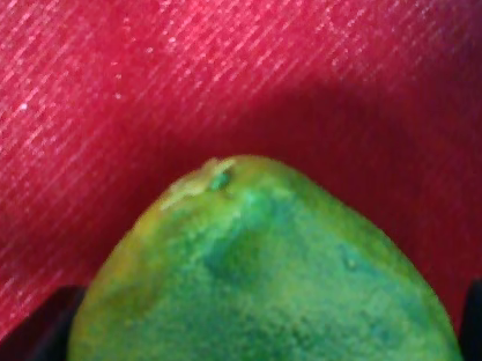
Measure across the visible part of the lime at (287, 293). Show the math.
Real size ≈ 4.8 cm
Edges: (86, 293), (435, 293)
Size in pixels = 435 - 86 = 349 px
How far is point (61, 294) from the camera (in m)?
0.116
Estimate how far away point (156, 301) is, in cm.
8.4
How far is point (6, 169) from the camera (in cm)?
12.4
